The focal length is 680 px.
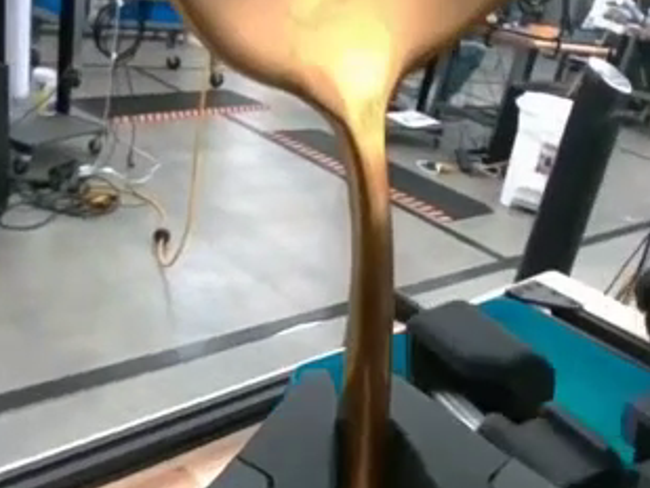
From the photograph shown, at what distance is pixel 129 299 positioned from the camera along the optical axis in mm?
2246

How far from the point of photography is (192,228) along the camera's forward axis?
2864 mm

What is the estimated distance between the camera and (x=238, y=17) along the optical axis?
0.322 ft

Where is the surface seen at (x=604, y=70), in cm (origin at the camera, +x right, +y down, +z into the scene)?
(71.3, -44.2, 180.5)

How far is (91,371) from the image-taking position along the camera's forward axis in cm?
185.4

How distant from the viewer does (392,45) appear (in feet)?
0.332

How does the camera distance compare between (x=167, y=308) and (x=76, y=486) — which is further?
(x=167, y=308)

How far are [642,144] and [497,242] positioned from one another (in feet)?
8.821

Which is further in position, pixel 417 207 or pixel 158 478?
pixel 417 207

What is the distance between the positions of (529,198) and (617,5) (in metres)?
2.453

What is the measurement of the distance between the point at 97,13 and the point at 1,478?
3.698 metres

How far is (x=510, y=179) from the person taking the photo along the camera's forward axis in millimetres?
3745

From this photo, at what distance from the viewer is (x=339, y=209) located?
342.2cm

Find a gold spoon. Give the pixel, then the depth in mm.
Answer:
[352, 24], 102 mm

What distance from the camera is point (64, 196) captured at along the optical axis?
2838 mm

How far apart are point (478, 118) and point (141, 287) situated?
318.4 centimetres

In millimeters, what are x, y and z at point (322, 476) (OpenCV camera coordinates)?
(0, 24, 69)

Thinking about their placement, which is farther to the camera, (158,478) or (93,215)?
(93,215)
